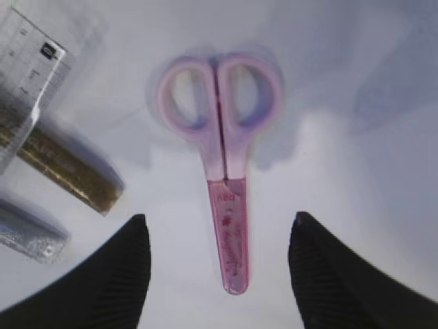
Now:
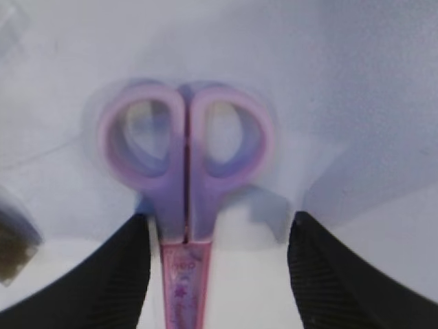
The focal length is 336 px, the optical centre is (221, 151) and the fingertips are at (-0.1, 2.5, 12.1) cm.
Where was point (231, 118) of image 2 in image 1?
[248, 80]
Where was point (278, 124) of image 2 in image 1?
[284, 81]
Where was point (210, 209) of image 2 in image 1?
[241, 150]
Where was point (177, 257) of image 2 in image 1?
[221, 191]
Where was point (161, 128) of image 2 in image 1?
[198, 92]
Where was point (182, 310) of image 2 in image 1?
[229, 237]
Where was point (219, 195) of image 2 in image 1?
[246, 139]
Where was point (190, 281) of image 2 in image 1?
[233, 212]
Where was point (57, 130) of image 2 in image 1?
[130, 99]
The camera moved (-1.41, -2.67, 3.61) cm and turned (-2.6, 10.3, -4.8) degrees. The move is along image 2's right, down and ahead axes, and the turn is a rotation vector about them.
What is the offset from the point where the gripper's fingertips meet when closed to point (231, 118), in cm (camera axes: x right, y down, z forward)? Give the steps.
Match in image 1: (248, 80)
Lens distortion: small
Without the rotation = (248, 80) rotated by (2.6, -10.3, 4.8) degrees = (194, 64)
Parallax in y = 64 - 118 = -54 px
Pixels from centre = 64 - 151 = -87 px
Depth = (focal length × move down - pixels from centre × move ahead) / parallax = (336 × (-2.67) - (-87) × 3.61) / (-54) = (-897.12 - (-314.07)) / (-54) = -583.05 / (-54) = 10.8 cm
Right of the camera = (x - centre x) × depth / focal length = (231 - 221) × 10.8 / 336 = 0.3 cm
Down from the camera = (y - centre y) × depth / focal length = (118 - 151) × 10.8 / 336 = -1.1 cm
Offset = (right, down, depth) - fingertips = (0.3, -1.1, 10.8) - (-0.1, 2.5, 12.1) = (0.4, -3.6, -1.3) cm
Between the fingers? no
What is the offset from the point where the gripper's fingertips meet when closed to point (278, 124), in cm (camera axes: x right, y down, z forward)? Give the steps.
Match in image 1: (284, 81)
Lens distortion: small
Without the rotation = (284, 81) rotated by (2.6, -10.3, 4.8) degrees = (229, 69)
Parallax in y = 69 - 124 = -55 px
Pixels from centre = 69 - 151 = -82 px
Depth = (focal length × move down - pixels from centre × move ahead) / parallax = (336 × (-2.67) - (-82) × 3.61) / (-55) = (-897.12 - (-296.02)) / (-55) = -601.1 / (-55) = 10.9 cm
Right of the camera = (x - centre x) × depth / focal length = (278 - 221) × 10.9 / 336 = 1.8 cm
Down from the camera = (y - centre y) × depth / focal length = (124 - 151) × 10.9 / 336 = -0.9 cm
Offset = (right, down, depth) - fingertips = (1.8, -0.9, 10.9) - (-0.1, 2.5, 12.1) = (1.9, -3.4, -1.2) cm
Between the fingers? no
